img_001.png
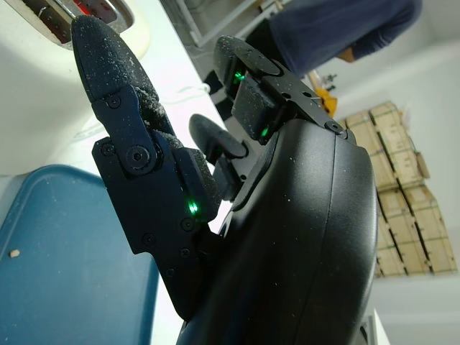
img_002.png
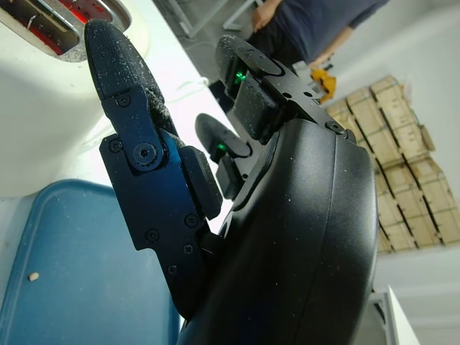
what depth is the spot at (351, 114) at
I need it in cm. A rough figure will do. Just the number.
308
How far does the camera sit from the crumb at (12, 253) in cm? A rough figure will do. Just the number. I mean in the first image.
18
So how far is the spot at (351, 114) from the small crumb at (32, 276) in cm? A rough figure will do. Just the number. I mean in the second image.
363
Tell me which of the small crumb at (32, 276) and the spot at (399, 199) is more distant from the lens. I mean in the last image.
spot at (399, 199)
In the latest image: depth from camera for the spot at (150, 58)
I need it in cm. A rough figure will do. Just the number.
42
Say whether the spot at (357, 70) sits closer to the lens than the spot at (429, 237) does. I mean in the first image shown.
No
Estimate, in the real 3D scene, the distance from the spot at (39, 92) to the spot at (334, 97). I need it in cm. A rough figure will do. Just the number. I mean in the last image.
377
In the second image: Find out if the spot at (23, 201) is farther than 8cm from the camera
Yes
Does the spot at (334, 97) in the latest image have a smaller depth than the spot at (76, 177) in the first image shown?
No
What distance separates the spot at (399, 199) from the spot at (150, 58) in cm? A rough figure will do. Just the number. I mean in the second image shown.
350
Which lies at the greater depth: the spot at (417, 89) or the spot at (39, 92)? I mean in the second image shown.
spot at (417, 89)
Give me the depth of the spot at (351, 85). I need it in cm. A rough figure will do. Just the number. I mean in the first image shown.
325
